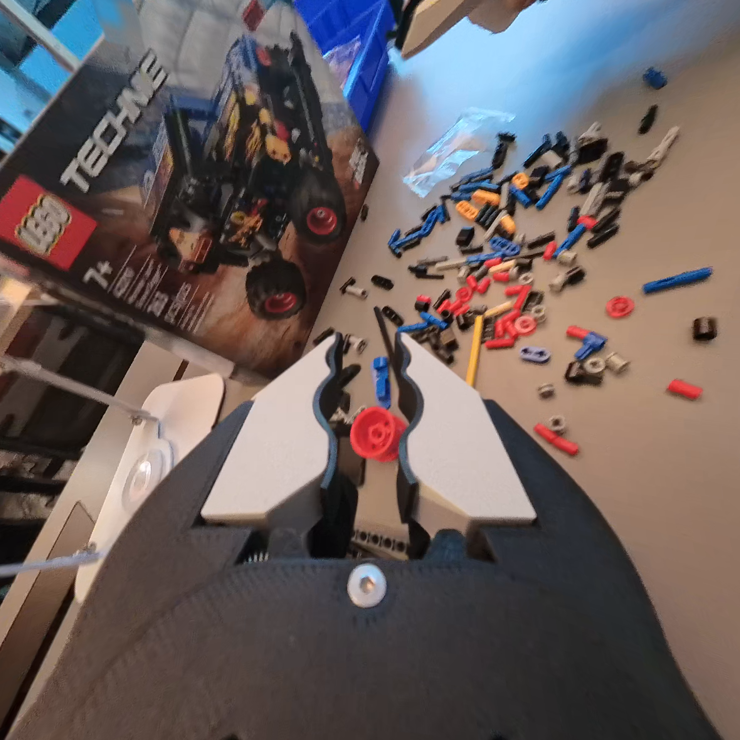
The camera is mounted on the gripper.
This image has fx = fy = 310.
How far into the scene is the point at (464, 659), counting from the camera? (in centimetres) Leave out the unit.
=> 4.2
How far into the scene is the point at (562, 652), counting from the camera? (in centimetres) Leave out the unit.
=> 4.3
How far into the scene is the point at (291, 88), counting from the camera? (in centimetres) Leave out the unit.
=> 23.8
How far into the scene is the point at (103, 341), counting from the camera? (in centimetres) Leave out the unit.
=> 111.2
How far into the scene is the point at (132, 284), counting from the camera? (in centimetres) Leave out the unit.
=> 17.7
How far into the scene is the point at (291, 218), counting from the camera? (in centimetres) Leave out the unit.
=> 25.2
